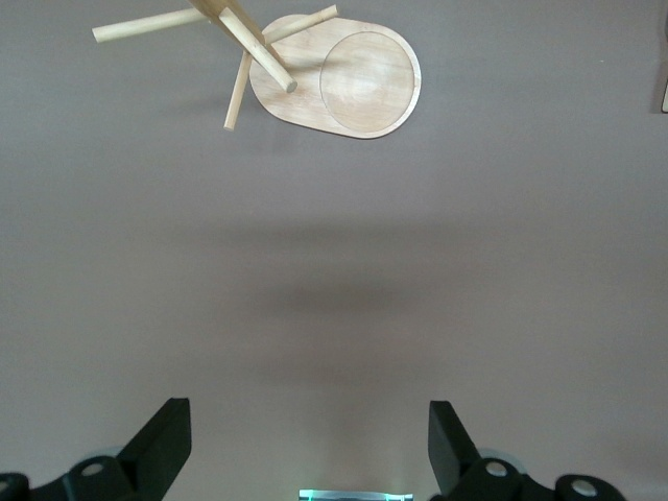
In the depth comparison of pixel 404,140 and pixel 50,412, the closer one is pixel 404,140.
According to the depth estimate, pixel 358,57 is 19.7 inches from the camera.
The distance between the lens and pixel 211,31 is 19.7 inches.
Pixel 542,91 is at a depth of 20.0 inches.
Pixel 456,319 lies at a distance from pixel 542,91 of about 12.8 inches.
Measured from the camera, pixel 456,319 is 23.4 inches away.
